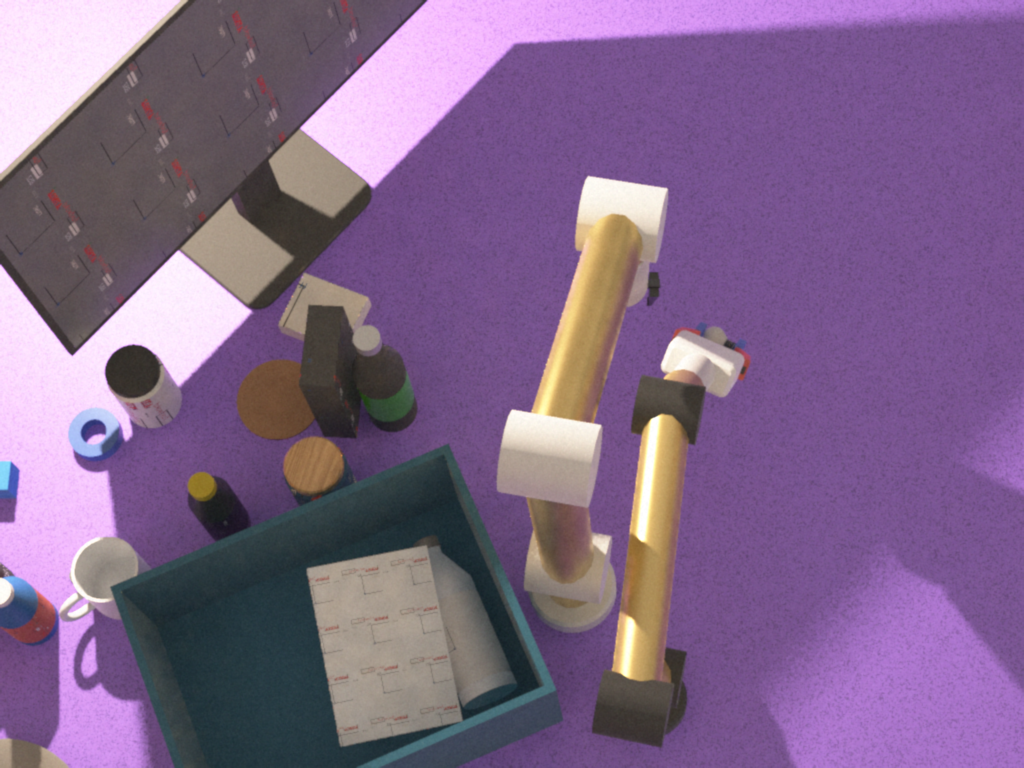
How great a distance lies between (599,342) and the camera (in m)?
1.878

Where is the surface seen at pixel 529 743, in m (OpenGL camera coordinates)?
(0.020, -0.406, -2.216)

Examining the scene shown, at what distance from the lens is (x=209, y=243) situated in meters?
2.452

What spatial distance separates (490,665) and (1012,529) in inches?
24.53

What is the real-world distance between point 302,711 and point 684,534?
0.485 m

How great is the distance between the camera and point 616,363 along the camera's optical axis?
7.772 feet

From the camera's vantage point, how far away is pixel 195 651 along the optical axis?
2.277m

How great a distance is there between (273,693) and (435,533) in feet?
0.861

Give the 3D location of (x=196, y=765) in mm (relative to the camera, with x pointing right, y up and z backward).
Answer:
(-345, -417, -2150)

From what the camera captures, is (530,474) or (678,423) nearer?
(530,474)

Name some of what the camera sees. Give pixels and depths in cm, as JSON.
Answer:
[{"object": "monitor", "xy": [192, 157], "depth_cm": 220.9}, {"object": "jar", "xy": [143, 386], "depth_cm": 227.5}]

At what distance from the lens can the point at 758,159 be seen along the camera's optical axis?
2.451 meters

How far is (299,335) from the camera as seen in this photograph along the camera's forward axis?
2391 millimetres

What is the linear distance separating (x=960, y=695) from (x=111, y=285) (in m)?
1.067

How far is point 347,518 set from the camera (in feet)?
7.295

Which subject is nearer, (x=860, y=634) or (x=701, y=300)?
(x=860, y=634)

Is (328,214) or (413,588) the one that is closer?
(413,588)

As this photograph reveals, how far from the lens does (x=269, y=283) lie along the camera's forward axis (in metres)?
2.427
